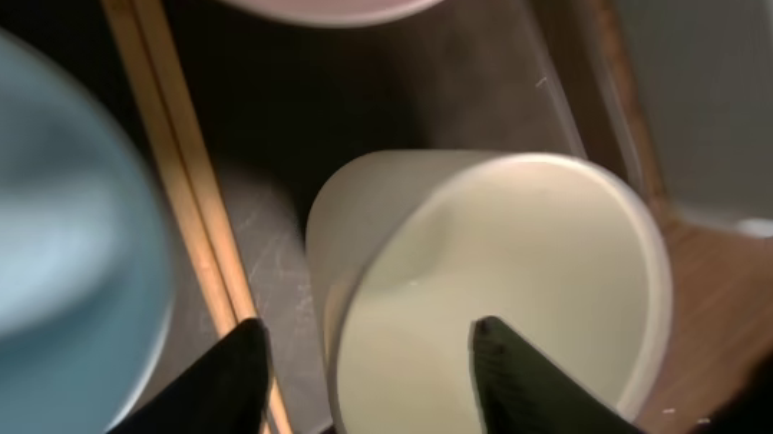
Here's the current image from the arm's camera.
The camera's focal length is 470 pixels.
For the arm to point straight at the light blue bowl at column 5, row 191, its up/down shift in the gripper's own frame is 10 mm up.
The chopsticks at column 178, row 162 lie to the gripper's left.
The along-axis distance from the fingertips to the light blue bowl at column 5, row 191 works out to 47 mm.
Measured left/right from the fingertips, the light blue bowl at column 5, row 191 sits 104 mm to the left.
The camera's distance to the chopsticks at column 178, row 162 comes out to 145 mm.
